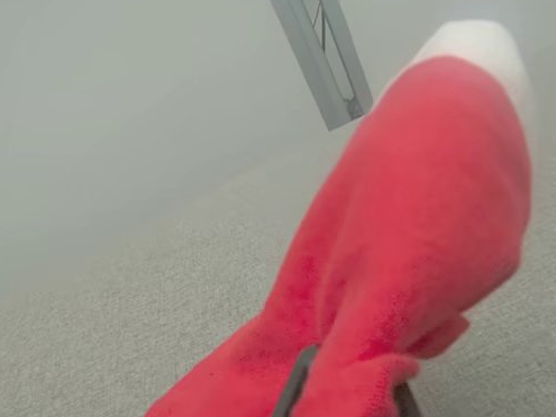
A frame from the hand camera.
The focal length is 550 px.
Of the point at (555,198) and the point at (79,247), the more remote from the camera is the point at (79,247).
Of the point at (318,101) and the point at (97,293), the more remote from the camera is the point at (318,101).
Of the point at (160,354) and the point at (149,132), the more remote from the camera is the point at (149,132).
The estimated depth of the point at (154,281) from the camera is 14 inches.
